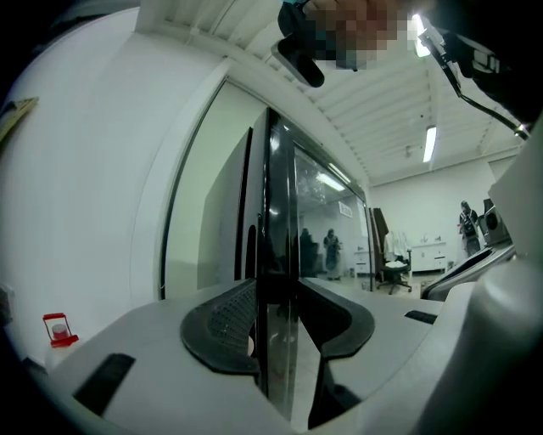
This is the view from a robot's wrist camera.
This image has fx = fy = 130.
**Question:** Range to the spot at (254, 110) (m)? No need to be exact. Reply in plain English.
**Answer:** Around 1.22 m.

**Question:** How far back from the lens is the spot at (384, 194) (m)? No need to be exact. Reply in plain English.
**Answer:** It's 3.08 m away.

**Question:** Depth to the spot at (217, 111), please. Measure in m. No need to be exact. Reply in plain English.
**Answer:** I'd estimate 0.91 m.

